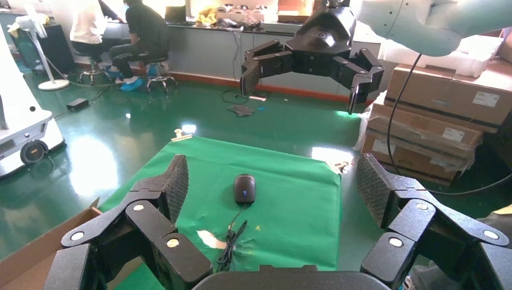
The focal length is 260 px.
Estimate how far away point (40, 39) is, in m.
3.400
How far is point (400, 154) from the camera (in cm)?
185.9
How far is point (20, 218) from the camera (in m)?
1.575
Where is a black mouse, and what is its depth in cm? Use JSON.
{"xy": [244, 189], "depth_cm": 69.2}
